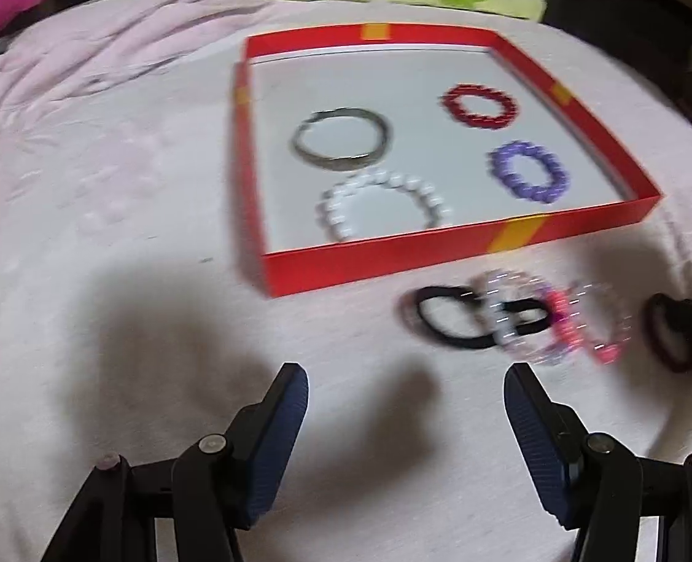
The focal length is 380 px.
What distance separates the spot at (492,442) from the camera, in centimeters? Approx. 14.1 centimeters
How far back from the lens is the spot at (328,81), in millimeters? Approx. 281 millimeters
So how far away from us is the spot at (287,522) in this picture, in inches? Approx. 4.9 inches
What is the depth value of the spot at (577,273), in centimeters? Approx. 18.7 centimeters
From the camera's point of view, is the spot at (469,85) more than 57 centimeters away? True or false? False
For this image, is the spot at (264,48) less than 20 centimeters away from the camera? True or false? False
